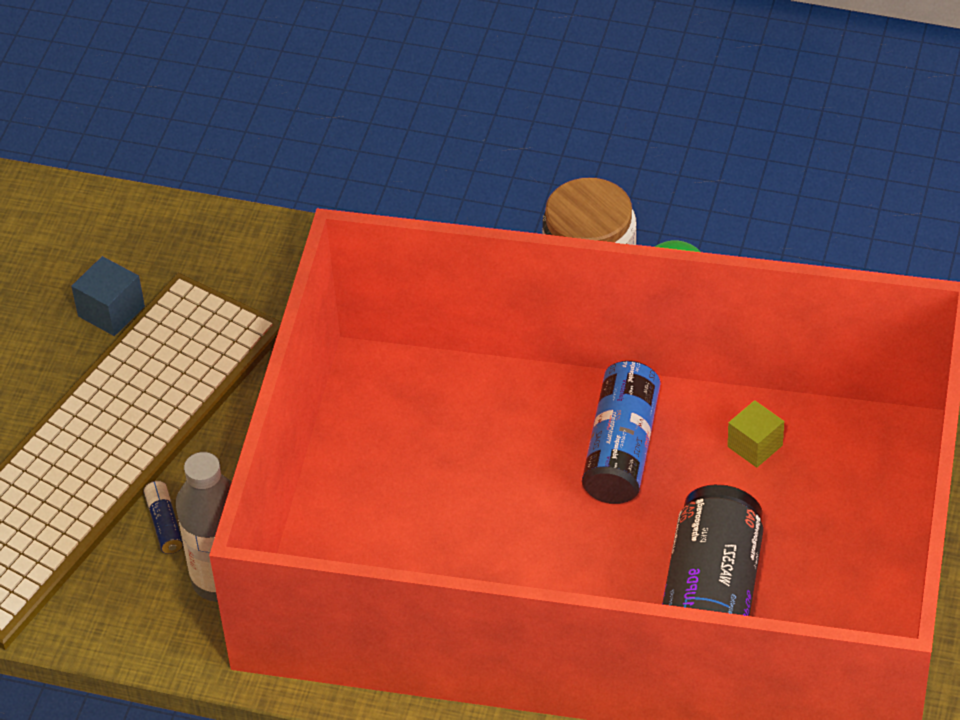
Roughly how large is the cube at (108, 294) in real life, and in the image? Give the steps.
True size ≈ 6.8 cm
Edge pixels: (84, 319), (132, 272)
Apparent size = √((132 − 84)² + (319 − 272)²) = 67 px
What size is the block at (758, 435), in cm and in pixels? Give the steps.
True size ≈ 5.1 cm
Edge pixels: (733, 418), (777, 449)
Apparent size = √((777 − 733)² + (449 − 418)²) = 54 px
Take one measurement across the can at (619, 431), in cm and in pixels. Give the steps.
True size ≈ 5.2 cm
Edge pixels: (593, 426), (649, 437)
Apparent size = √((649 − 593)² + (437 − 426)²) = 57 px
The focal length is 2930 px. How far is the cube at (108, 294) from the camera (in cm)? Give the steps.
Depth = focal length × true size ÷ apparent size = 2930 × 6.8 ÷ 67 = 297.4 cm
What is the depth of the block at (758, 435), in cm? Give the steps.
Depth = focal length × true size ÷ apparent size = 2930 × 5.1 ÷ 54 = 276.7 cm
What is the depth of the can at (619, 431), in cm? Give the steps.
Depth = focal length × true size ÷ apparent size = 2930 × 5.2 ÷ 57 = 267.3 cm
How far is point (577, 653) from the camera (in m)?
2.453
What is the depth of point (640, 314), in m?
2.706
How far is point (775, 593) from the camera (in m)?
2.601
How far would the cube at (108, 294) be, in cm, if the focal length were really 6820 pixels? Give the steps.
Depth = focal length × true size ÷ apparent size = 6820 × 6.8 ÷ 67 = 692.2 cm
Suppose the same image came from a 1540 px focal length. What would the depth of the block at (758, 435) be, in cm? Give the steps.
Depth = focal length × true size ÷ apparent size = 1540 × 5.1 ÷ 54 = 145.4 cm
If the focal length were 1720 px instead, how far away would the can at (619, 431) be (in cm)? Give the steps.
Depth = focal length × true size ÷ apparent size = 1720 × 5.2 ÷ 57 = 156.9 cm
